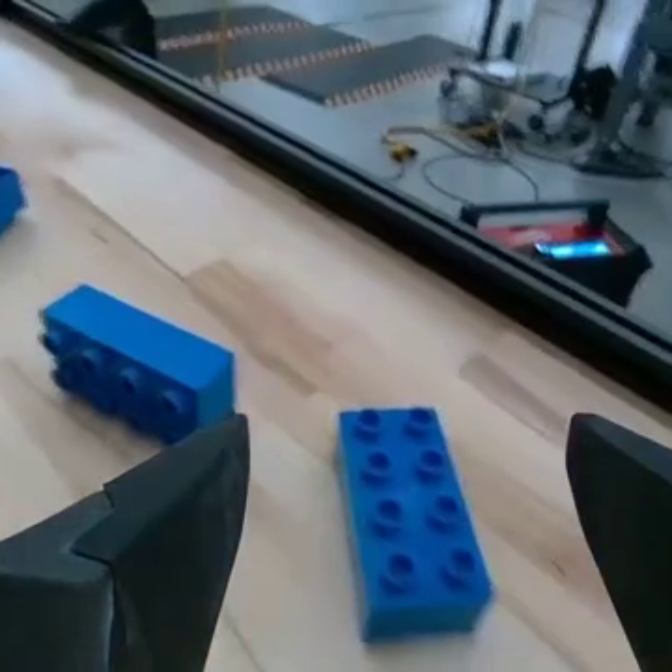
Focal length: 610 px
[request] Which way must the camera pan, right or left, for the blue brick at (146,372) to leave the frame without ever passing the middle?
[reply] right
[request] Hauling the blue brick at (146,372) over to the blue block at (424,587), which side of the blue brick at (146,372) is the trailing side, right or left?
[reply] left
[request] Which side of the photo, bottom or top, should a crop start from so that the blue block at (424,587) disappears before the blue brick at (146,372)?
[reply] bottom
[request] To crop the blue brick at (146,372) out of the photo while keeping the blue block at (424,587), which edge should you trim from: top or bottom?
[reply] top
